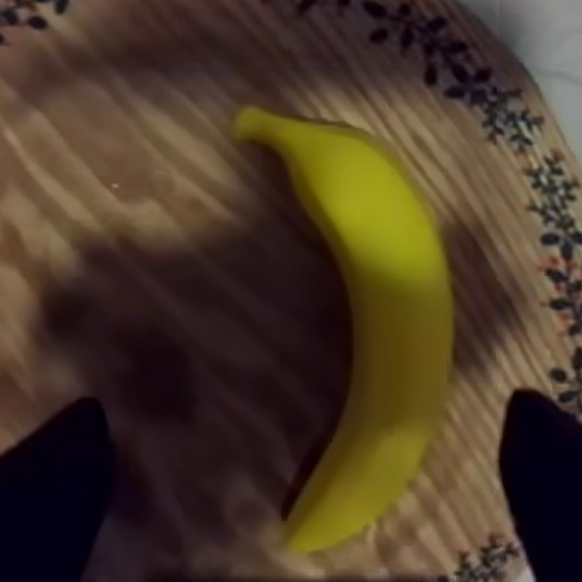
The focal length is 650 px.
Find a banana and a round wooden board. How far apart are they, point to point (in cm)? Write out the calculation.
Banana: pixel (357, 195), depth ≈ 18.7 cm
Round wooden board: pixel (65, 250), depth ≈ 19.9 cm
Difference across the image ≈ 9.6 cm
Depth difference = 19.9 - 18.7 = 1.2 cm
Distance = sqrt(difference across the image^2 + depth difference^2) = sqrt(9.6^2 + 1.2^2) = 9.7 cm
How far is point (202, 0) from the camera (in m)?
0.196
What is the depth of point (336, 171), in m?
0.188
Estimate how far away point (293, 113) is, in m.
0.207
